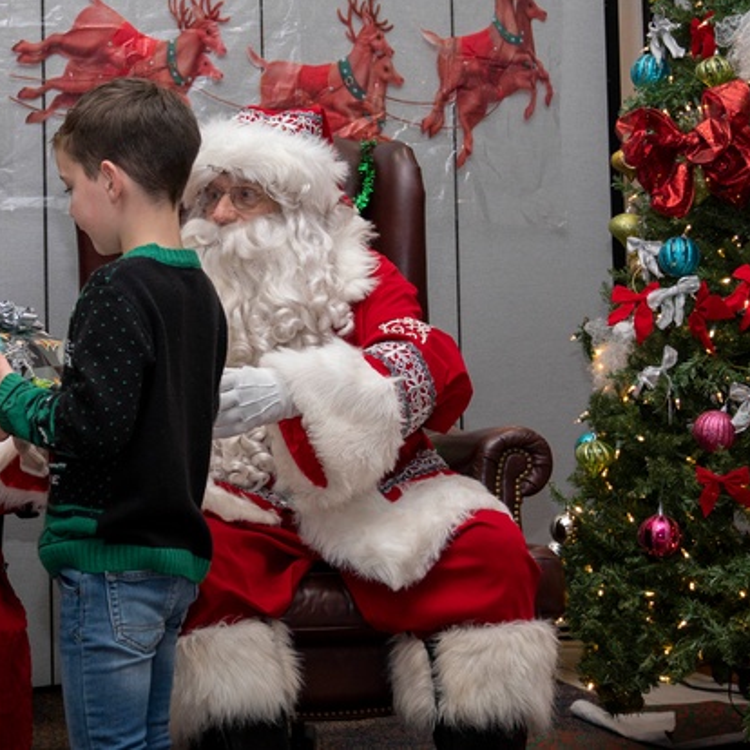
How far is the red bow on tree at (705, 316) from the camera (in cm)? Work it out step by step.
Edge pixels: (702, 280), (710, 354)
Actual size ≈ 16.4 cm
Size in the image = √((710 - 702)² + (354 - 280)²) = 74 px
Focal length ≈ 1520 px
Depth = focal length · actual size / size in the image = 1520 · 16.4 / 74 = 336.9 cm
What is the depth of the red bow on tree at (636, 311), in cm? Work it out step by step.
Edge pixels: (617, 284), (639, 343)
Actual size ≈ 14.6 cm
Size in the image = √((639 - 617)² + (343 - 284)²) = 63 px
Depth = focal length · actual size / size in the image = 1520 · 14.6 / 63 = 352.3 cm
